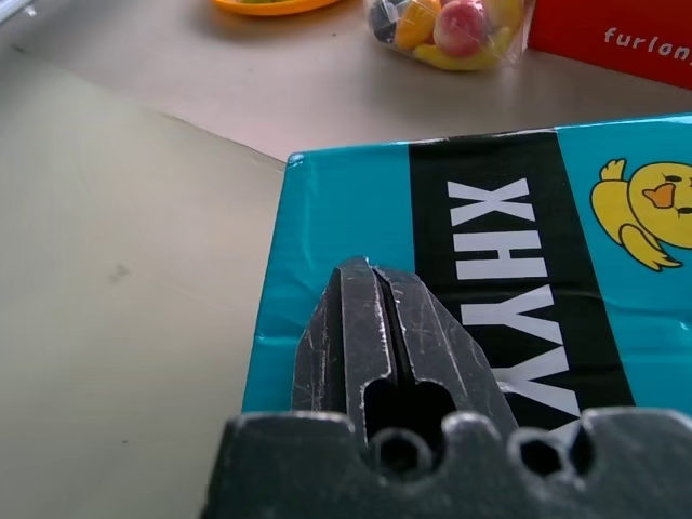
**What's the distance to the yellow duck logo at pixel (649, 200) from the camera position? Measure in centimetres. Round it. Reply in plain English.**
The z-distance from the camera to the yellow duck logo at pixel (649, 200) is 11 cm.

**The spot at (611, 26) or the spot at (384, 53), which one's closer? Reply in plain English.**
Checking the spot at (384, 53) against the spot at (611, 26), the one with less depth is the spot at (611, 26).

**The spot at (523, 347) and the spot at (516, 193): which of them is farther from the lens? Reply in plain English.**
In this photo, of the spot at (523, 347) and the spot at (516, 193), the more distant one is the spot at (516, 193).

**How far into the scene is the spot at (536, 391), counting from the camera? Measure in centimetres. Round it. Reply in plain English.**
Seen from the camera, the spot at (536, 391) lies at a depth of 9 cm.

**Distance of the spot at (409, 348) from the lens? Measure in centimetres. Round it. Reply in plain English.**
Along the camera's viewing axis, the spot at (409, 348) is 7 cm out.

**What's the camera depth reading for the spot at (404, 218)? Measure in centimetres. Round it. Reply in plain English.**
The distance between the lens and the spot at (404, 218) is 12 cm.

